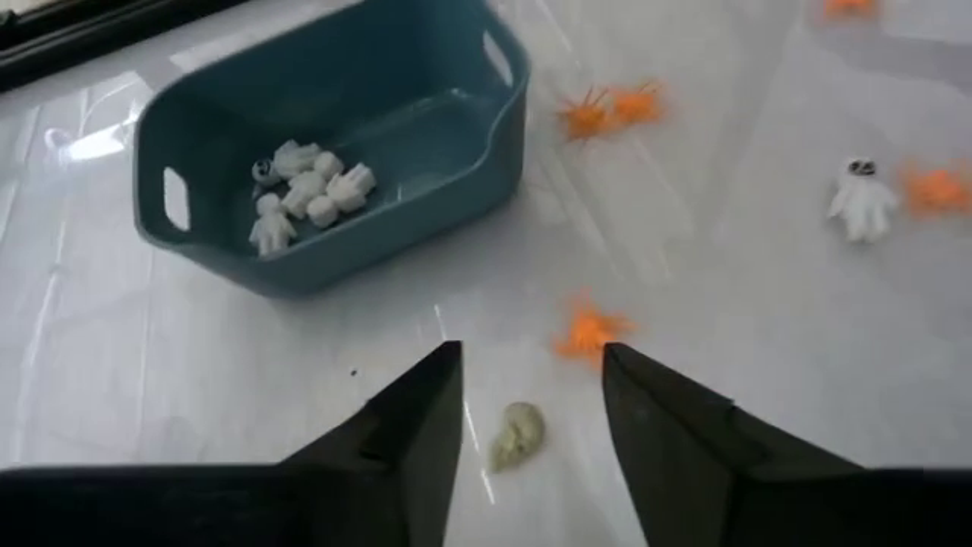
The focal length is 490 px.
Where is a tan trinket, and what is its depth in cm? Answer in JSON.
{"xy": [518, 435], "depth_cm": 16.5}
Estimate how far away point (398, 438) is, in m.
0.064
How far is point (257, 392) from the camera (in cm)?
19.8
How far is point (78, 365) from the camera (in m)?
0.221
